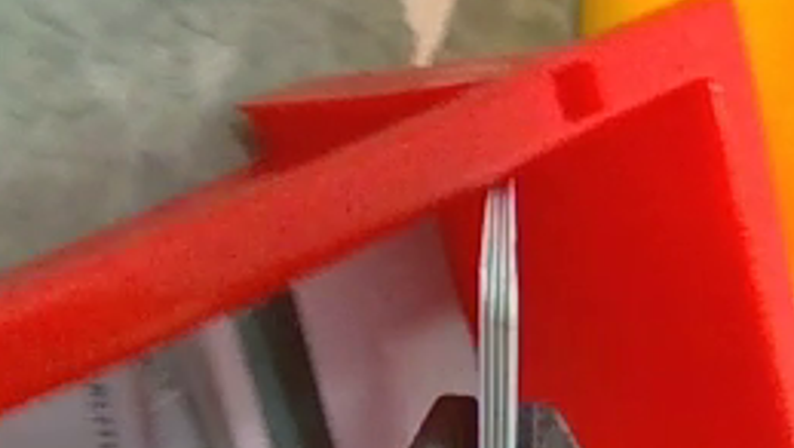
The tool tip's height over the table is 8 centimeters.
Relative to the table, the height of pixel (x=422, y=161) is 8 centimeters.
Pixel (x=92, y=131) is 0 centimeters above the table.
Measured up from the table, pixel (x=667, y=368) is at 6 centimeters.
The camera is 19 centimeters above the table.
